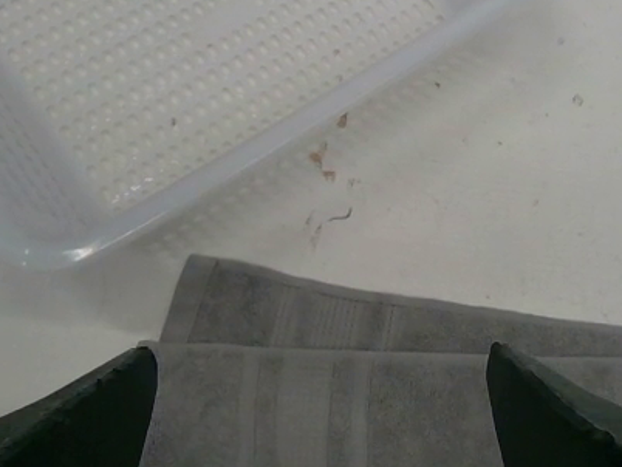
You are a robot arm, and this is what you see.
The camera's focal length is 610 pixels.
Camera-to-point at column 392, row 33 range? Answer: Approximately 40.6 cm.
What's the depth to the point at column 355, row 426? Answer: Approximately 33.5 cm.
what is distance of the point at column 347, row 164 to the camera Answer: Approximately 38.3 cm.
I need to know which is nearer the camera, the point at column 194, row 396 or the point at column 404, row 133. Answer: The point at column 194, row 396.
What's the range from the camera to the point at column 468, row 87? Answer: Approximately 40.2 cm.
Give me the depth of the point at column 505, row 146. Answer: Approximately 39.1 cm.
